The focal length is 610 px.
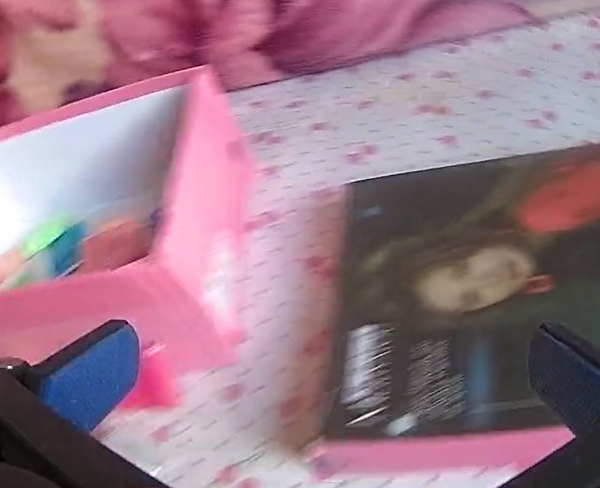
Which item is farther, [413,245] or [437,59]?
[437,59]

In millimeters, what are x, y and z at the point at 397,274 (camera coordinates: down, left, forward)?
(18, -57, 357)

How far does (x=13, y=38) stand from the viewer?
0.59 m

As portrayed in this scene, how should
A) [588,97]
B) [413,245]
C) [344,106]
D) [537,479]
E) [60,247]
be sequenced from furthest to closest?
[344,106] → [60,247] → [588,97] → [413,245] → [537,479]

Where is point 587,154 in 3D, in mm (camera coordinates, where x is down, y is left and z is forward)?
(-58, -191, 369)

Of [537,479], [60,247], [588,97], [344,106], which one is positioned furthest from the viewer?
[344,106]

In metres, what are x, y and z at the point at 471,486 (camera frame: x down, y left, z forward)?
(0.124, -0.085, 0.281)

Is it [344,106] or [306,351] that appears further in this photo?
[344,106]

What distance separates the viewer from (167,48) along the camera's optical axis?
557mm

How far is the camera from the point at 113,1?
0.53 metres

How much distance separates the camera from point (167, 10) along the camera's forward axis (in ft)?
1.73

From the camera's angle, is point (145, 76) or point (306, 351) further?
point (145, 76)

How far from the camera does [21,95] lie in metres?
0.64

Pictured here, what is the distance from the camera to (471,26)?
533 mm

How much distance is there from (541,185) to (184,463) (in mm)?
281

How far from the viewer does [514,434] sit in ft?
0.86

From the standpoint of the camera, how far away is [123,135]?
1.610 feet

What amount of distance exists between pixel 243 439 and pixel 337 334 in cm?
8.5

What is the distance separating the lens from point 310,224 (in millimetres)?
455

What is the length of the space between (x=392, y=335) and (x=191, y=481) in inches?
5.72

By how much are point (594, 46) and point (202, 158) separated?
0.37m

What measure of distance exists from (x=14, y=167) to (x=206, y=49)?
0.21 metres

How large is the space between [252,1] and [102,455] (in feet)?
1.68
